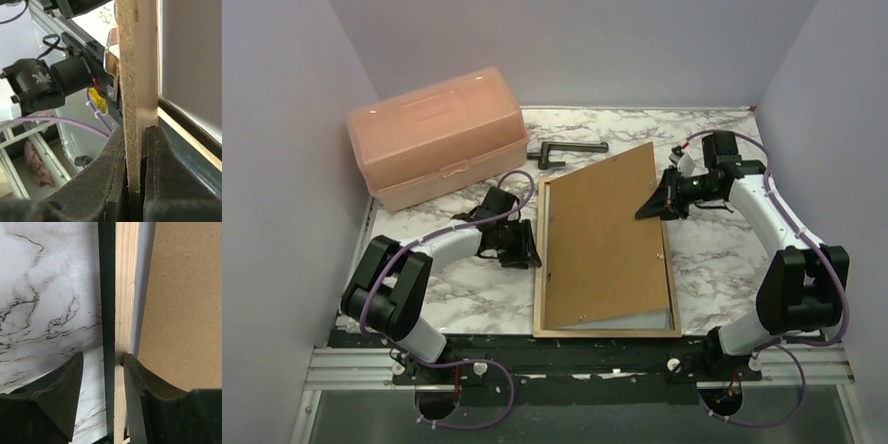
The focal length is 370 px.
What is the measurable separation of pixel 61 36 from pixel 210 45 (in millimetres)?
422

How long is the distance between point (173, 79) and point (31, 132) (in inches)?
104.79

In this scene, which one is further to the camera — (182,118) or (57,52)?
(57,52)

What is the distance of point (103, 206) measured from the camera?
0.072m

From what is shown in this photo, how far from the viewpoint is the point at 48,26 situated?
811 millimetres

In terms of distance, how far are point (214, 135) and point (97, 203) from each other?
0.365 metres

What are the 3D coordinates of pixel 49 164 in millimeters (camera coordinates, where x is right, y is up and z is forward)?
(-474, -411, 3012)

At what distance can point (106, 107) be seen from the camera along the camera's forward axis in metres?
0.695

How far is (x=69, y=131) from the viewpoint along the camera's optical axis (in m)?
1.061

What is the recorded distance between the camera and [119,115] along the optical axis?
2.099ft

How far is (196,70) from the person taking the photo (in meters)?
0.396

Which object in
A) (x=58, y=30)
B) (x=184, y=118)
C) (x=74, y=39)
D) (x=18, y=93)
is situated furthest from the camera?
(x=58, y=30)

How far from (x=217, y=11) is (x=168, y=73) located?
0.137 m

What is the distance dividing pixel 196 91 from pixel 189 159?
0.118 metres

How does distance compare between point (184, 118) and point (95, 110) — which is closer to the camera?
point (184, 118)

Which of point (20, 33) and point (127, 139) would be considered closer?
point (127, 139)

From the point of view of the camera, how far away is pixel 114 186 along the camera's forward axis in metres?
0.086

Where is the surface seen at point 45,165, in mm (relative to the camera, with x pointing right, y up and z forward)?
(-509, -431, 3053)

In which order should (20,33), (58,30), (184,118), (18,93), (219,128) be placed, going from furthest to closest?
1. (20,33)
2. (58,30)
3. (18,93)
4. (184,118)
5. (219,128)

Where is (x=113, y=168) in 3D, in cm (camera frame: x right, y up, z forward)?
(0.1, -1.5, 9.8)

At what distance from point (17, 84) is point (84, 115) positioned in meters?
0.259

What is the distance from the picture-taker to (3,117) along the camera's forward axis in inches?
23.47

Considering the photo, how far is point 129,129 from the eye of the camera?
3.73 inches
